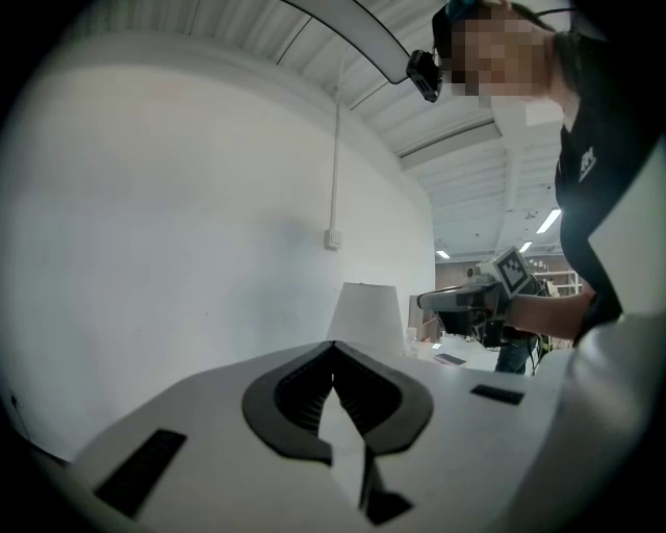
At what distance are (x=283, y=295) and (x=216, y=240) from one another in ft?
1.091

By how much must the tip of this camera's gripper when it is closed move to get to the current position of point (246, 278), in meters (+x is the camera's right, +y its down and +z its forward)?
(-0.337, -0.006, 0.431)

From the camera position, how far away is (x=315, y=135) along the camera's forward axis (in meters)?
0.795

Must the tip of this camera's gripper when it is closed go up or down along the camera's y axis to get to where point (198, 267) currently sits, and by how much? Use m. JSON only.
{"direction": "up", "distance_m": 0.050}

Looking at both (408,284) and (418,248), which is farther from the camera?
(418,248)

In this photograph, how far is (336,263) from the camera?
831 millimetres

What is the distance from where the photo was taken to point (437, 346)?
828mm

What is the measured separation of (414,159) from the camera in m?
1.492

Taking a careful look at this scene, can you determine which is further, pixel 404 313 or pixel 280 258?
pixel 404 313

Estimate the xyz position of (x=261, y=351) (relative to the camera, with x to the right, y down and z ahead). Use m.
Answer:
(-0.289, 0.342, 0.548)

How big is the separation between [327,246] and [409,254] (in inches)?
40.30

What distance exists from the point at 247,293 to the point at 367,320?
1.479ft

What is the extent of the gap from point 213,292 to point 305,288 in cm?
37.4

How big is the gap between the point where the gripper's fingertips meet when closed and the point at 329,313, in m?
0.694

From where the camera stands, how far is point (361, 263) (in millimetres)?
962

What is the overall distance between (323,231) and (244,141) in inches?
22.74

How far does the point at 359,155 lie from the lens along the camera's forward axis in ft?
3.466

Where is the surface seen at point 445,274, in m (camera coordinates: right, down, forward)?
(4.105, 0.310, 5.040)

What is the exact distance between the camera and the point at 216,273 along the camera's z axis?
0.476 metres

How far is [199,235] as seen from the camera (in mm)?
441

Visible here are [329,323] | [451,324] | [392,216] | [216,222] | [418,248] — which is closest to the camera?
[451,324]

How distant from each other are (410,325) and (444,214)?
2.701 m

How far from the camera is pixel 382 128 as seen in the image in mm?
1255

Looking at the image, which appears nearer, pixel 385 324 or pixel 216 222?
pixel 385 324

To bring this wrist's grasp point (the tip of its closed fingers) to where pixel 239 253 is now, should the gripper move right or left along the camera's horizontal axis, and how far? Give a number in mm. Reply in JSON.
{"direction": "left", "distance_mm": 359}

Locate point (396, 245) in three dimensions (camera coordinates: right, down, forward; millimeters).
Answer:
(540, -178, 1284)

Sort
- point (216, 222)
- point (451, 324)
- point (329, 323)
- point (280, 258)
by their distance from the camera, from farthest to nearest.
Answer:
point (329, 323), point (280, 258), point (216, 222), point (451, 324)
